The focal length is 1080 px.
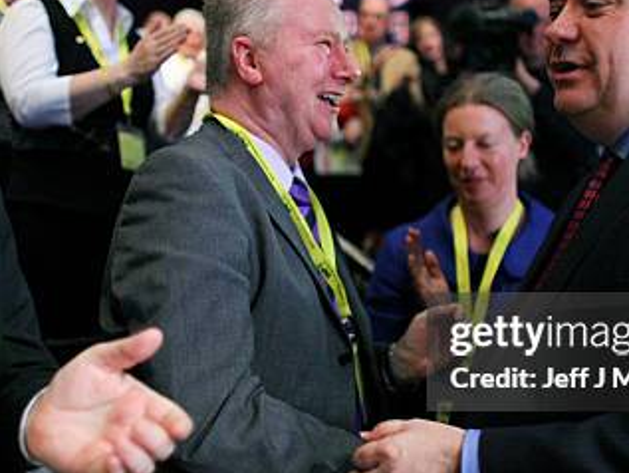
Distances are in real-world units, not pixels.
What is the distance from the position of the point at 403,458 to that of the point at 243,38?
37.6 inches

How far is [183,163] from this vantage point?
1881mm

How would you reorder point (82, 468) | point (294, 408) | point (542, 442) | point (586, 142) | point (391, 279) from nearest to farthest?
point (82, 468) < point (542, 442) < point (294, 408) < point (391, 279) < point (586, 142)

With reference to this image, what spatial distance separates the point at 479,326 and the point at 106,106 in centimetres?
158

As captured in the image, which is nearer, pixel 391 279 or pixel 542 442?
pixel 542 442

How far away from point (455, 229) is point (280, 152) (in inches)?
42.2

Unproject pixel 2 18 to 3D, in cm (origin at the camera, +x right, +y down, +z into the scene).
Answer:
(-95, -66, 326)

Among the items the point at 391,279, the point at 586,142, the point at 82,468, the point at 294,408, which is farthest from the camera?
the point at 586,142

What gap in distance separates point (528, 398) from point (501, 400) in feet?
0.20

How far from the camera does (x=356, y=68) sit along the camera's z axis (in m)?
2.30

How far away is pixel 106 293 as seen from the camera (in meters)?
1.99

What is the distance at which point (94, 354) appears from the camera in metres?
1.28

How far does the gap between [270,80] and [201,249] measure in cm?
53

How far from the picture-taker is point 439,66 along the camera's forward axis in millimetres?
6008

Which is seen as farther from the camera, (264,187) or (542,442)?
(264,187)

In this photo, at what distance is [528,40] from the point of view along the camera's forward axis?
4.18 metres

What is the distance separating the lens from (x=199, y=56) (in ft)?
13.4

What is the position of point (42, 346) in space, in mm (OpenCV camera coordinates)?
(-402, 163, 1598)

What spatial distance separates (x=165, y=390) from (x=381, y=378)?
0.65 m

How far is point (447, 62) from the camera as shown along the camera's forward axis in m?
4.22

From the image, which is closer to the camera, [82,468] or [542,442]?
[82,468]

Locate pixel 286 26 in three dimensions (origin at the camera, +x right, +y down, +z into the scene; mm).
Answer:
(-57, -429, 2199)

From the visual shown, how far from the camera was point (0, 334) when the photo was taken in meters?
1.50
